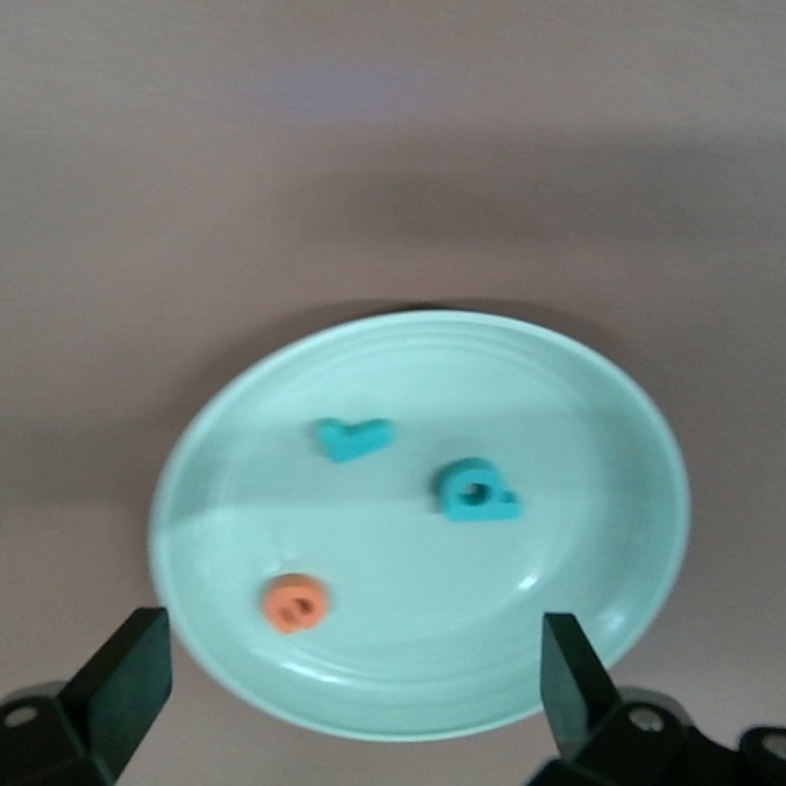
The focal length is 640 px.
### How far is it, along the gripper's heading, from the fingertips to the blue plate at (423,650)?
0.113 meters

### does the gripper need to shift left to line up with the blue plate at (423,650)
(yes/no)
No

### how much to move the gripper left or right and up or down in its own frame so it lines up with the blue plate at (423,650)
Right: 0.021 meters; down: 0.069 meters

